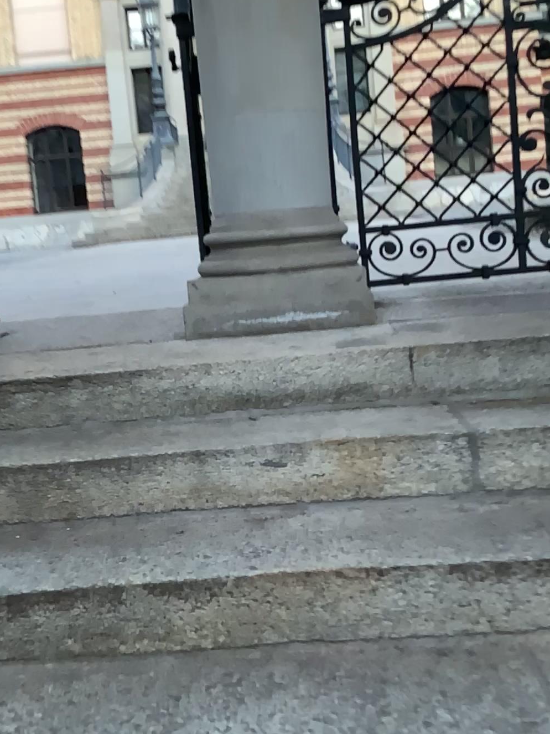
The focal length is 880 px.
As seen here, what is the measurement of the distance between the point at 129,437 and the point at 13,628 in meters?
0.57

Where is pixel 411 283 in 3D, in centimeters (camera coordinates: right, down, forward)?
(52, -32, 333)

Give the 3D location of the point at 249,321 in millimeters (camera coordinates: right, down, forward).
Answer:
(-73, -134, 2567)

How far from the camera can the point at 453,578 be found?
1.55 metres

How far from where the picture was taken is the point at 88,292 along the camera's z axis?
14.3ft

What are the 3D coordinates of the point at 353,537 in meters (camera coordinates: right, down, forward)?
(0.15, 0.31, 1.68)

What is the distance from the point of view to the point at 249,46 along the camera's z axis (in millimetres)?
2537

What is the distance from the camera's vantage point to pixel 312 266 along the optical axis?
258 cm

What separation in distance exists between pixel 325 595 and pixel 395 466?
15.6 inches

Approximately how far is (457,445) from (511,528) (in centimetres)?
24

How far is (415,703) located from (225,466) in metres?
0.69

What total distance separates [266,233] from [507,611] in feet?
4.67

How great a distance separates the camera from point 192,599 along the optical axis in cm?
155

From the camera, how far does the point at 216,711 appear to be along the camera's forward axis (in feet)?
4.53

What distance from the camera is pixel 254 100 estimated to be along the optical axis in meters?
2.56

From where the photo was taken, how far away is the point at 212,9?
8.44ft

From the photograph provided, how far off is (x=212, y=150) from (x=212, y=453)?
116 cm

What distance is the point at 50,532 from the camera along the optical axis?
1.83 m
